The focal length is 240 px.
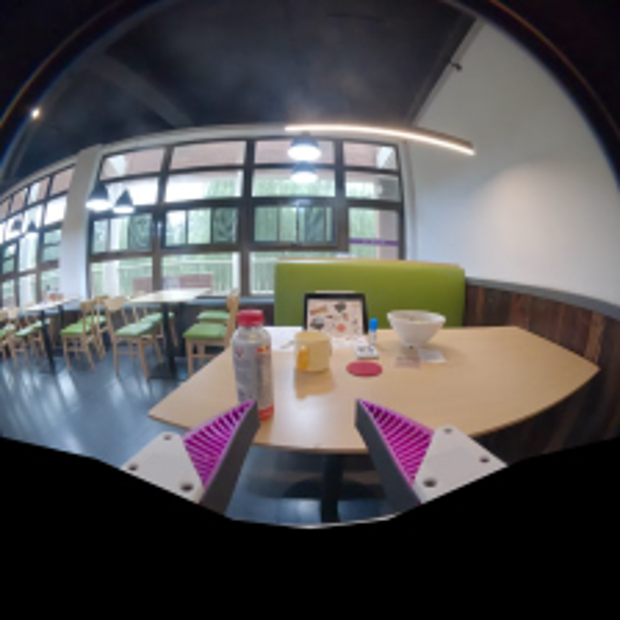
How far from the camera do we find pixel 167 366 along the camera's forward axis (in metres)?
2.349

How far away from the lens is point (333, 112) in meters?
2.328

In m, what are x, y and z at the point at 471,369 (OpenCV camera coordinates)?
(0.419, 0.159, 0.514)

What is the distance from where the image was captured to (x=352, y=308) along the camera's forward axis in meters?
0.917

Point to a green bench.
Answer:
(366, 286)

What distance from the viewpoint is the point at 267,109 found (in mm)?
2331

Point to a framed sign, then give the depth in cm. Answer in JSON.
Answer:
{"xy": [336, 311], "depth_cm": 91.7}

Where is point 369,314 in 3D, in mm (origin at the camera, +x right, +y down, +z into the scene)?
(346, 33, 1420)

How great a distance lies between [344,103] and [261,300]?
9.105 ft

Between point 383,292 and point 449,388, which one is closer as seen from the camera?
point 449,388

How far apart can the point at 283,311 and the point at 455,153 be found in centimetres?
191.7

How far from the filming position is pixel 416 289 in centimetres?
139.1

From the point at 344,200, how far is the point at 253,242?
1383 mm

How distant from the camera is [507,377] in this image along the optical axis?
432 mm

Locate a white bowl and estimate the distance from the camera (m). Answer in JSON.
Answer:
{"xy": [416, 330], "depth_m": 0.670}

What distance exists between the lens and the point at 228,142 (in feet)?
9.121

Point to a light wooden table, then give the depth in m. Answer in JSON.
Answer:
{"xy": [458, 383], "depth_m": 0.457}

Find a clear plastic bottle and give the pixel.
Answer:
[253,361]

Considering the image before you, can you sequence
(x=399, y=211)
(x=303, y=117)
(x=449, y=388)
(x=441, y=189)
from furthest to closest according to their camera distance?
(x=399, y=211)
(x=303, y=117)
(x=441, y=189)
(x=449, y=388)

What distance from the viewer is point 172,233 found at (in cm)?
294.6

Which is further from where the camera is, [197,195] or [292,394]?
[197,195]

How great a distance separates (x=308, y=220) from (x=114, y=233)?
309.6 centimetres
